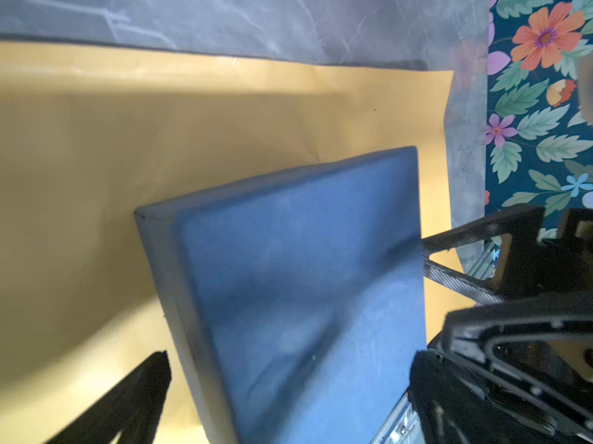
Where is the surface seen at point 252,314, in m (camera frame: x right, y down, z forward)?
(-0.015, 0.029, 0.082)

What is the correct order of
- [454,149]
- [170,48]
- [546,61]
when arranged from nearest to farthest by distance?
[170,48] < [454,149] < [546,61]

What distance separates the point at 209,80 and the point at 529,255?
212 mm

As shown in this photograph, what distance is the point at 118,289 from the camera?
0.367 feet

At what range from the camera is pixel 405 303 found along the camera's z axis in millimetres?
140

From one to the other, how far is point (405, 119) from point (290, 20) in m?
0.166

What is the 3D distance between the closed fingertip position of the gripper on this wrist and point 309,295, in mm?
26

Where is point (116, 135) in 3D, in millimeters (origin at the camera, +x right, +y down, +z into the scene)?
(-79, -35, 108)

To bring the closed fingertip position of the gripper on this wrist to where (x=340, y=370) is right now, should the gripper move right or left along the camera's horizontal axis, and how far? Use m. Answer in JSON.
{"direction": "right", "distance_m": 0.022}

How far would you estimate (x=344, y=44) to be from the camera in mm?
200

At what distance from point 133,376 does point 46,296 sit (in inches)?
2.21

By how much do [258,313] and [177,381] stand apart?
0.087 meters

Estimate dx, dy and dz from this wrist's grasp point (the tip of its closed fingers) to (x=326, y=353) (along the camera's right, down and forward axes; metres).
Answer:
(0.015, 0.000, 0.011)

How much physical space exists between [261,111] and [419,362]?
14.6cm

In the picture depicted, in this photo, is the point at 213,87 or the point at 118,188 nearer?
the point at 118,188

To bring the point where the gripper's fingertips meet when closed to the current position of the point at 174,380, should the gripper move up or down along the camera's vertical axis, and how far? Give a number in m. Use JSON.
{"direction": "down", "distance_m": 0.028}

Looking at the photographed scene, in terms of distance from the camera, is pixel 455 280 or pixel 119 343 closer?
pixel 119 343

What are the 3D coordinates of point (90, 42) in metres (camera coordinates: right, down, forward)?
(-0.084, -0.068, 0.100)

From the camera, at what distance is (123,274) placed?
113mm

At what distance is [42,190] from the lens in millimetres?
94

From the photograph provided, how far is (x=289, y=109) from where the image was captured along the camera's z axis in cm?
16.8

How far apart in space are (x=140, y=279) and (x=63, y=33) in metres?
0.098

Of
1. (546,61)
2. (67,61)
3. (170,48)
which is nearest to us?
(67,61)

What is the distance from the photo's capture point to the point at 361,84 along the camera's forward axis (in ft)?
0.714

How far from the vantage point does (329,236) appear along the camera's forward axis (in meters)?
0.101

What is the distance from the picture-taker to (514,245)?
0.511 feet

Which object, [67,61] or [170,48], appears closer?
[67,61]
